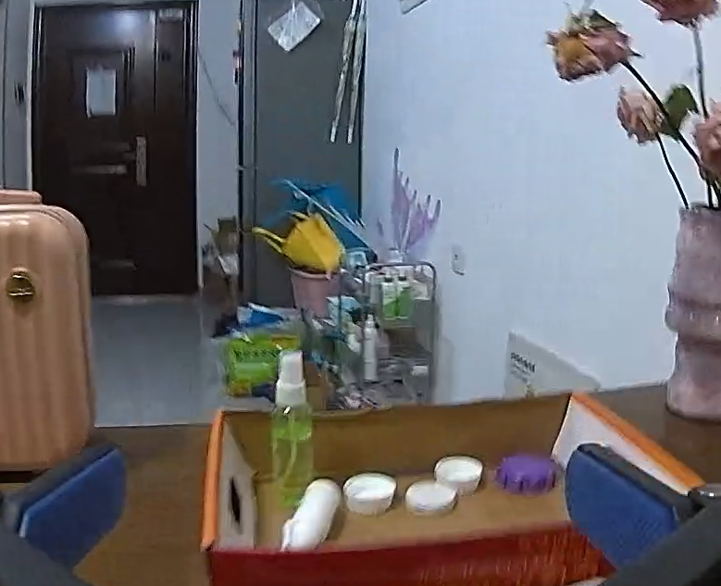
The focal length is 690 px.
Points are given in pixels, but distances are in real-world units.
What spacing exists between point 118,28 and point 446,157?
3.322 meters

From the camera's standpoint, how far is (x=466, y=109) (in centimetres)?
200.4

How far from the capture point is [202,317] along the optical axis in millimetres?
4314

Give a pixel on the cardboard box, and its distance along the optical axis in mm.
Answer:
(398, 565), 375 mm

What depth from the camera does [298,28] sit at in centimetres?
303.7

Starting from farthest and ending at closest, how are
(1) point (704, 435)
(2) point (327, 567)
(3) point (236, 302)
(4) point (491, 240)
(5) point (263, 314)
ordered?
1. (3) point (236, 302)
2. (5) point (263, 314)
3. (4) point (491, 240)
4. (1) point (704, 435)
5. (2) point (327, 567)

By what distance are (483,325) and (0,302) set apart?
1.580 m

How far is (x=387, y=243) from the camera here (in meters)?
2.824

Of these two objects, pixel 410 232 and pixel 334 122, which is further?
pixel 334 122

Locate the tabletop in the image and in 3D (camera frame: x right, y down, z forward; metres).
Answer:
(148, 551), at (-0.156, 0.193, 0.472)

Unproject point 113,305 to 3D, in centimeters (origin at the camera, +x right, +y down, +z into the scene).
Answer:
(-172.2, 9.5, 462.0)

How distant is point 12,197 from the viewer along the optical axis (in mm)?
576

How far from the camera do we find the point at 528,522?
52.4 centimetres

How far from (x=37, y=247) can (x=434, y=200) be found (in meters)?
1.878

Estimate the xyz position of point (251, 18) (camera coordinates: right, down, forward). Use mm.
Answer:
(-501, -1266, 2989)

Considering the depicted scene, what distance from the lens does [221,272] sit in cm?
429.7

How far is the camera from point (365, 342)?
232.5 cm

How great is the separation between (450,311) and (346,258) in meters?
0.573

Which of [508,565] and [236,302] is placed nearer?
[508,565]
